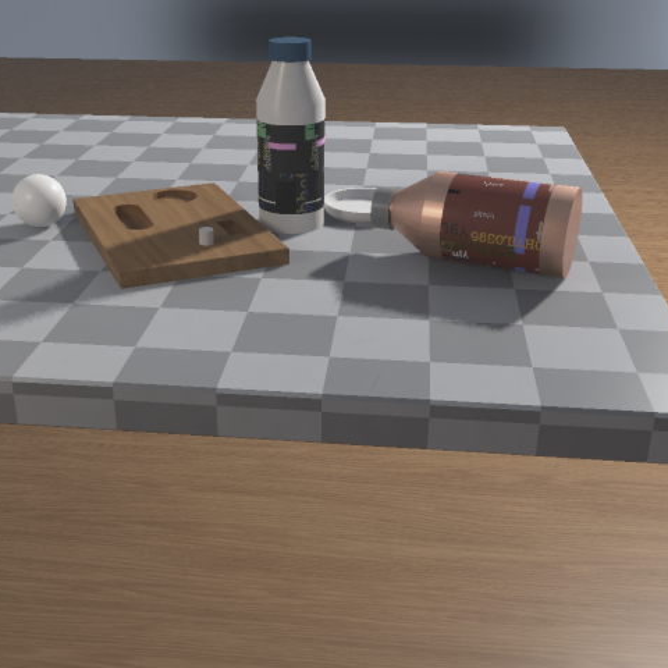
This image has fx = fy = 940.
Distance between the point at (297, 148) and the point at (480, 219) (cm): 15.1 cm
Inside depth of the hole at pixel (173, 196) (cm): 0.5 cm
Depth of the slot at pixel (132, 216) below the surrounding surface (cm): 1.0 cm
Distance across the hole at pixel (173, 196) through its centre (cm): 3.8 cm
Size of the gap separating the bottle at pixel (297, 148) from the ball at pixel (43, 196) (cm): 14.7 cm
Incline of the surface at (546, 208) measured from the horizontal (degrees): 44 degrees
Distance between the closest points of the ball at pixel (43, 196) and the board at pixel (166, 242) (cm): 1.0 cm
